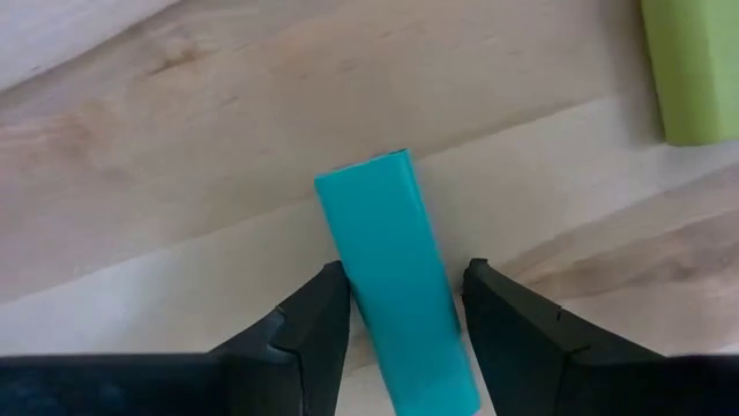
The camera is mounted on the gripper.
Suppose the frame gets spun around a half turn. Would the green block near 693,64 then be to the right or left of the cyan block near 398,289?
left
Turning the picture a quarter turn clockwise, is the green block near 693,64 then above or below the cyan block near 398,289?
below
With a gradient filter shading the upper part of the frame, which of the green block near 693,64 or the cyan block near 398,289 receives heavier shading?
the green block
